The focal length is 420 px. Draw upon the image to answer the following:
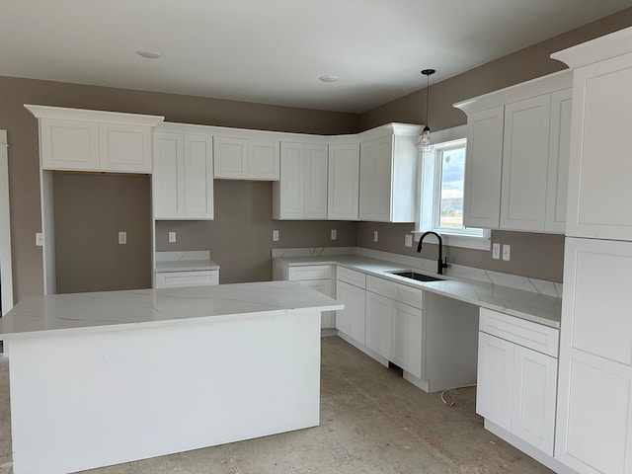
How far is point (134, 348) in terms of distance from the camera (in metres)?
2.38

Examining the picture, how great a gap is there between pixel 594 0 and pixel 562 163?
92cm

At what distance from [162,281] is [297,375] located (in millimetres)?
1953

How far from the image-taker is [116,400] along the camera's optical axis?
2363 mm

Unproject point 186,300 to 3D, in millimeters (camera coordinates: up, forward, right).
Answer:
(-406, 2701, -829)

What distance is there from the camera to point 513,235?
324cm

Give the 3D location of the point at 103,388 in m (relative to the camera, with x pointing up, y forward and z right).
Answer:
(-0.84, 2.34, -1.18)

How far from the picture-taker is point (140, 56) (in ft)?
11.3

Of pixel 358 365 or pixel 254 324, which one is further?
pixel 358 365

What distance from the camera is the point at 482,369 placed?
2.77 m

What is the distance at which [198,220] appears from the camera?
4695 millimetres

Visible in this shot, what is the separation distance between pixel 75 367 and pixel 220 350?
77 cm

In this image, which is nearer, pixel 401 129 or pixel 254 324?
pixel 254 324

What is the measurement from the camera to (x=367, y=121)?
5.26 m

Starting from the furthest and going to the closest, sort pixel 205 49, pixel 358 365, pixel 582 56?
pixel 358 365, pixel 205 49, pixel 582 56

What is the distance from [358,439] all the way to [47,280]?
3.05 m

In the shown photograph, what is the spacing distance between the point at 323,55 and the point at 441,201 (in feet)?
5.79

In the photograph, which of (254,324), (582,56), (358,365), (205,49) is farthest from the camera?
(358,365)

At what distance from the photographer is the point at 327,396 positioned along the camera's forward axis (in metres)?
3.31

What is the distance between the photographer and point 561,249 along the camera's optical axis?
2.88 metres

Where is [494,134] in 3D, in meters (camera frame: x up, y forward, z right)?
(0.72, 2.99, 1.26)

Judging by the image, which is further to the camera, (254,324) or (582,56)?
(254,324)

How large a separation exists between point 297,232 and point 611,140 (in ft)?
11.9
